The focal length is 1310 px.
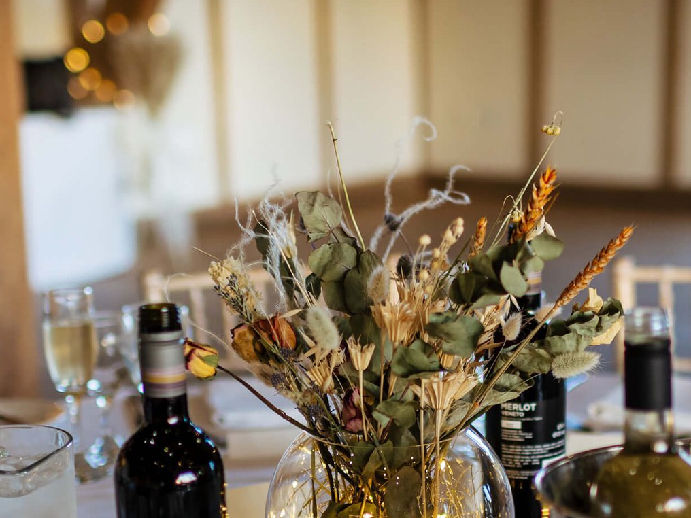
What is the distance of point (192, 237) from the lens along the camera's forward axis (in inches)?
302

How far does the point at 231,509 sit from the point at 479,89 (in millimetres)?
9196

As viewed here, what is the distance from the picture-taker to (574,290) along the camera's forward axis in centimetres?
116

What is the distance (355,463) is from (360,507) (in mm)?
52

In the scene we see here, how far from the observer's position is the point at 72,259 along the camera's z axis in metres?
6.87

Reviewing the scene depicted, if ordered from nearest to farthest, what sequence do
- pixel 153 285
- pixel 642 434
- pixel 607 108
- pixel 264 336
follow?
pixel 642 434
pixel 264 336
pixel 153 285
pixel 607 108

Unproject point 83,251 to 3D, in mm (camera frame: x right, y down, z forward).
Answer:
(-1370, -32, 6958)

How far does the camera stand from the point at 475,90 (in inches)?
414

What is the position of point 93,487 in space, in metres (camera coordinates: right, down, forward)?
(-0.34, 0.31, 1.78)

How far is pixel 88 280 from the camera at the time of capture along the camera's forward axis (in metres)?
7.07

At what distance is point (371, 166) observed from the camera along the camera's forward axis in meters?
10.5

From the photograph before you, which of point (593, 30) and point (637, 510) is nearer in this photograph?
point (637, 510)

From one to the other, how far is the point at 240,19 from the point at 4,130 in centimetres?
560

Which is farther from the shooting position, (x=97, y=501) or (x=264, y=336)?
(x=97, y=501)

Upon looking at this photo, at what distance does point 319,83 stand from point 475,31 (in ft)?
4.47

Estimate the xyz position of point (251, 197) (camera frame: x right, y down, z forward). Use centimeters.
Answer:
(-71, -46, 1000)

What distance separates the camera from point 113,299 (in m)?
6.46

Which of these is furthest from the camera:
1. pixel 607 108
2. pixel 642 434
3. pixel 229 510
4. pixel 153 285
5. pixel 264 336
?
pixel 607 108

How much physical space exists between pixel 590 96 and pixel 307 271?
29.2 feet

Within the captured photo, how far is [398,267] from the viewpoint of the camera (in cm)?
115

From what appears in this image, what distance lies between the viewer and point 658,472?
98 centimetres

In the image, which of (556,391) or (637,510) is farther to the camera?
(556,391)

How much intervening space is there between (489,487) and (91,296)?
90 cm
